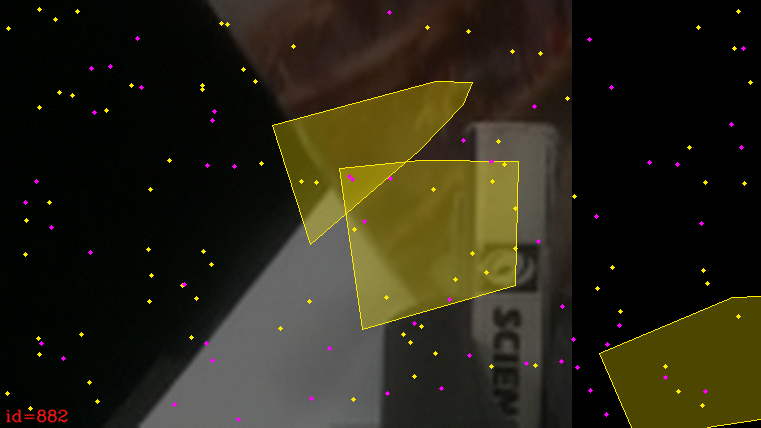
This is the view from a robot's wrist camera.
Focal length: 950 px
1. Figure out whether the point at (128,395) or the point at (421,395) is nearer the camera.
the point at (421,395)
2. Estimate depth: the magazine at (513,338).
0.3 ft
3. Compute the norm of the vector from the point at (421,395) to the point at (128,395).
4.5 ft
